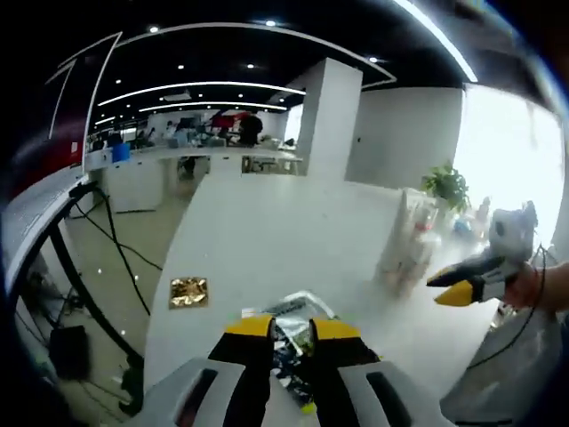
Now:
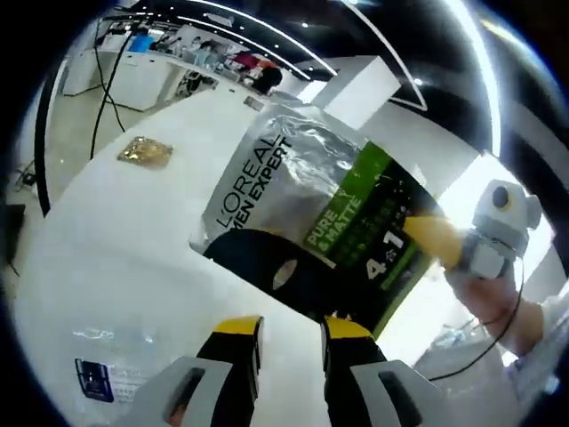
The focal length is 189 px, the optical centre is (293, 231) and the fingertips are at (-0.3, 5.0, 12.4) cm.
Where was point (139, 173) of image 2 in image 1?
[191, 315]
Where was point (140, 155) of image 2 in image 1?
[184, 298]
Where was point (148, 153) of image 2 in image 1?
[190, 294]
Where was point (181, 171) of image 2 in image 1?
[221, 299]
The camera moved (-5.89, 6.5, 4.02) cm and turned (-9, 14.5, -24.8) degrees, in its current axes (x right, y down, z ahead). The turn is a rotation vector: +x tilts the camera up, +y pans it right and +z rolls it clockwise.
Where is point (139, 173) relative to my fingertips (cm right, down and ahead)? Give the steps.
In image 1: (191, 315)
Lens distortion: too large to triangulate
Estimated depth ~ 13.4 cm
Right of the camera ~ -15.4 cm
Down from the camera ~ -5.9 cm
Offset = (right, down, depth) - fingertips = (-15.4, -5.9, 13.4) - (-0.3, 5.0, 12.4) = (-15.1, -10.9, 1.0) cm
Between the fingers? no
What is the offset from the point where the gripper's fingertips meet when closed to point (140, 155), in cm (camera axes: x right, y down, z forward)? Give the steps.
In image 1: (184, 298)
Lens distortion: too large to triangulate
Estimated depth ~ 14.6 cm
Right of the camera ~ -17.3 cm
Down from the camera ~ -8.7 cm
Offset = (right, down, depth) - fingertips = (-17.3, -8.7, 14.6) - (-0.3, 5.0, 12.4) = (-17.0, -13.7, 2.2) cm
Between the fingers? no
